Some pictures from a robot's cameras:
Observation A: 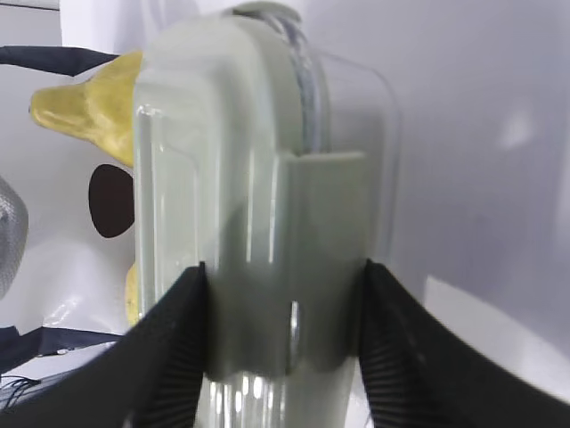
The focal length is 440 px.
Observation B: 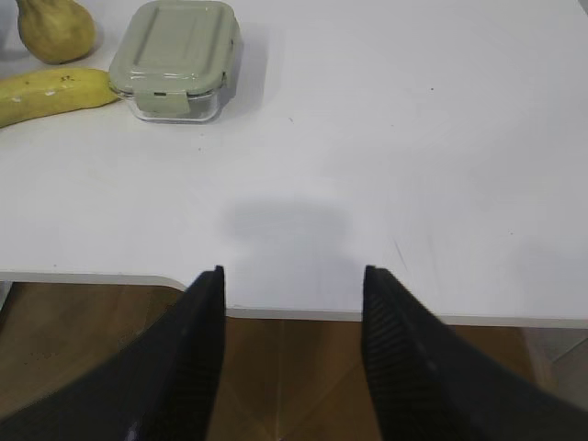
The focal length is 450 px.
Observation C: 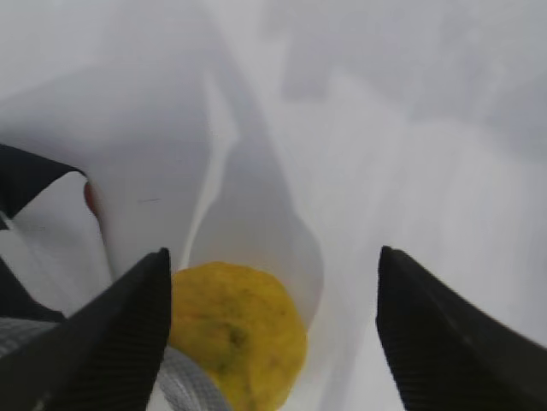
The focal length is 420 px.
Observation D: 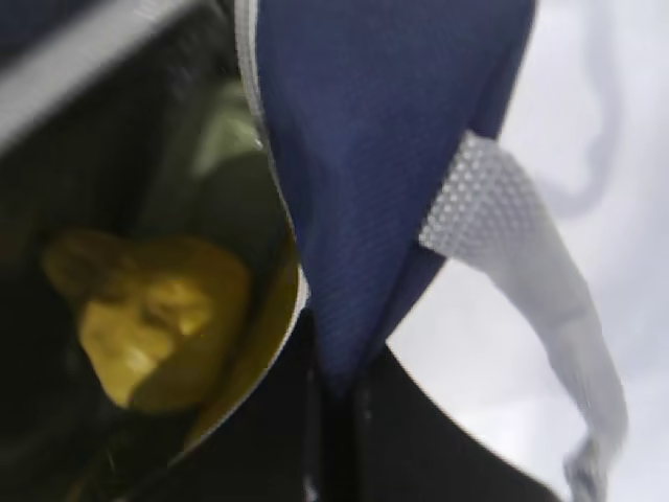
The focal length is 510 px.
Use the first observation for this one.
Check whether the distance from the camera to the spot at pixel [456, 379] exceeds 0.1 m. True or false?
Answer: False.
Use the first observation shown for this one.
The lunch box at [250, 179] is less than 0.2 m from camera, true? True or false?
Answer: True.
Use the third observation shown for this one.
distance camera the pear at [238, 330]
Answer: The camera is 0.17 m from the pear at [238, 330].
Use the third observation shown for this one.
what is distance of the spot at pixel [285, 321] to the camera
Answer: Approximately 0.19 m.
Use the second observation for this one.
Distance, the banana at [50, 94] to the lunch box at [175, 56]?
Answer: I'd say 0.13 m.
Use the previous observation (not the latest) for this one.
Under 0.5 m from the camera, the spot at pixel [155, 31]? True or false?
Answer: True.
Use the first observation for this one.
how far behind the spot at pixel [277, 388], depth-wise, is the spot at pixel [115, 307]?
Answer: 0.24 m, approximately.
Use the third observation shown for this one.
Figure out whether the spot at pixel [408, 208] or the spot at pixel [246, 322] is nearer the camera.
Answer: The spot at pixel [246, 322] is the nearer one.
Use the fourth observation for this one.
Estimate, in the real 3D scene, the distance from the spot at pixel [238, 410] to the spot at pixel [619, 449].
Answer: That's roughly 0.30 m.
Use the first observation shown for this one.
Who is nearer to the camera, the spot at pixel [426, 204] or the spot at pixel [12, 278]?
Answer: The spot at pixel [426, 204] is closer to the camera.
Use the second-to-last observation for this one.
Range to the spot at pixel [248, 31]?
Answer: 0.26 m or so.
